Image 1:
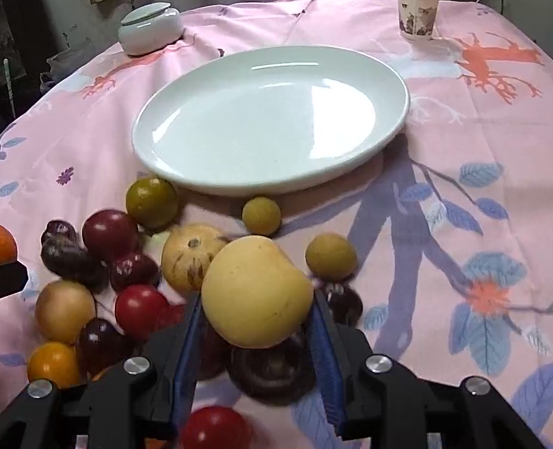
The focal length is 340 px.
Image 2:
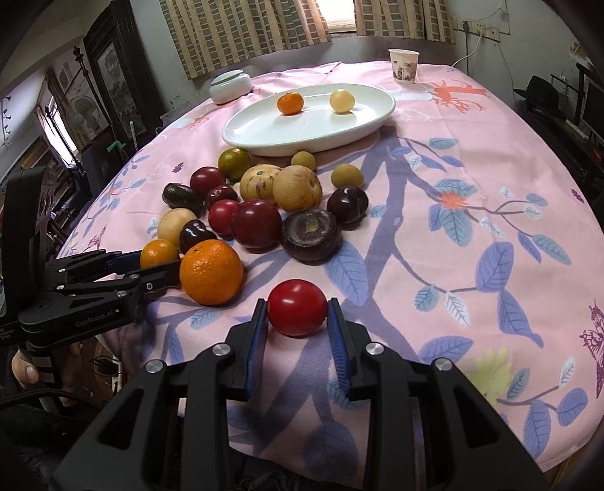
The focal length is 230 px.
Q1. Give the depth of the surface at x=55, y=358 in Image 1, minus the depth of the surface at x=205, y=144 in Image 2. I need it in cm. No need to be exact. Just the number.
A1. -23

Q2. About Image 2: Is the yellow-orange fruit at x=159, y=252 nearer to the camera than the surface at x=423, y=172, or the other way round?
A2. yellow-orange fruit at x=159, y=252

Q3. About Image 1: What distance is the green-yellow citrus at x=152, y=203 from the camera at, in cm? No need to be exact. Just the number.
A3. 22

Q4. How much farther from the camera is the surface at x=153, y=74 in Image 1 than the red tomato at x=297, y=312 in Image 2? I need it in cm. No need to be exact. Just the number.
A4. 37

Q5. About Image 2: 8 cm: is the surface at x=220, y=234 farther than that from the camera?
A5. Yes.

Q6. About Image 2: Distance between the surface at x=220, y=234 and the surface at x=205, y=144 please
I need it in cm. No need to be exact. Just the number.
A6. 27

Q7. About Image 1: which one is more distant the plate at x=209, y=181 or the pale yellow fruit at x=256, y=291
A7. plate

